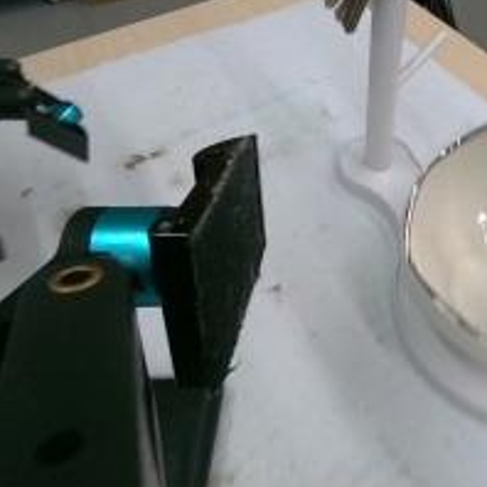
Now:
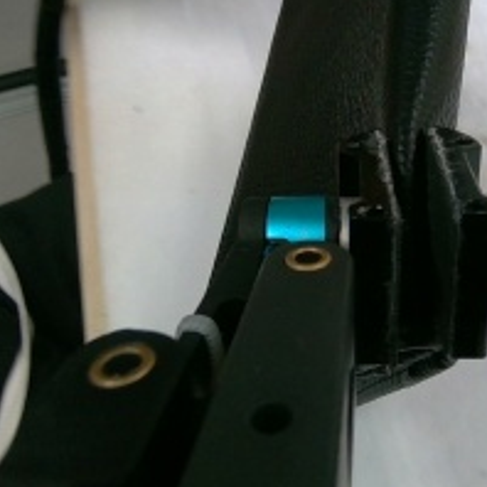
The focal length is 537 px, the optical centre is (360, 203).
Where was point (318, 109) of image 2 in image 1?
out of view
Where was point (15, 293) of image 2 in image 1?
out of view
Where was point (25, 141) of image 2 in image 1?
out of view
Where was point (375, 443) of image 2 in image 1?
out of view
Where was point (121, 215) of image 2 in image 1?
out of view
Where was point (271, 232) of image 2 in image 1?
on the gripper
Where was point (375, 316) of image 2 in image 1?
on the gripper
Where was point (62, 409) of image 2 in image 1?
on the gripper
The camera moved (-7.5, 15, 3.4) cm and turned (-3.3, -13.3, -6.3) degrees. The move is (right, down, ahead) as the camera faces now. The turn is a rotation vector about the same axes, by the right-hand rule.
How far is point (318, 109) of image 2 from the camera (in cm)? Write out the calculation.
Match in image 1: out of view, so can't triangulate
Depth by eye: about 14.7 cm
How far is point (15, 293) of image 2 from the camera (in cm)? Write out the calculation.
Match in image 1: out of view, so can't triangulate
Depth by eye: about 31.3 cm
